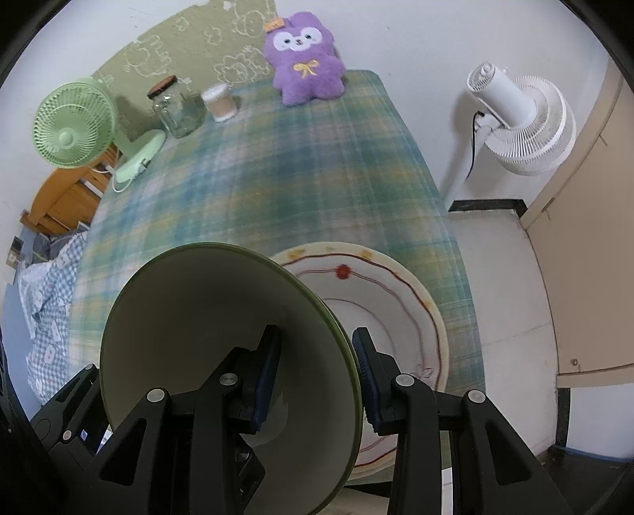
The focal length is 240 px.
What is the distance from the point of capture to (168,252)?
0.094 m

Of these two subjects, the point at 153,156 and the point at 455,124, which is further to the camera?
the point at 455,124

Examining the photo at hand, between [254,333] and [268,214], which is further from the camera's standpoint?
[268,214]

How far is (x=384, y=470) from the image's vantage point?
171 millimetres

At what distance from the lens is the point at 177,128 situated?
0.397 m

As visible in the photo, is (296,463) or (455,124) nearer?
(296,463)

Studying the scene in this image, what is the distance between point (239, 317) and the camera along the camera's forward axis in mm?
123

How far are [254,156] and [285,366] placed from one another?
332 mm

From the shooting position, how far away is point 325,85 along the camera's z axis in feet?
1.136

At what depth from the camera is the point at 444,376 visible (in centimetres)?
15.4

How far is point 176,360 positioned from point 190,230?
24.3 cm

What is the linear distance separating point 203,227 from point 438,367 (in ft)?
1.048

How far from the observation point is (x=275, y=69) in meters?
0.342

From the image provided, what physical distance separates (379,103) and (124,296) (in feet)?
1.506

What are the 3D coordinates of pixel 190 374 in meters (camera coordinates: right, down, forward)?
(-0.074, 0.061, 0.122)

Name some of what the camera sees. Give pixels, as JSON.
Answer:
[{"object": "white floor fan", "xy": [519, 118]}]

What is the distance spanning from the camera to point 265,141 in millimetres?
354

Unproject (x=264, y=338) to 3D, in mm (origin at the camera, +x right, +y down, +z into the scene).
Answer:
(-22, 30, 105)
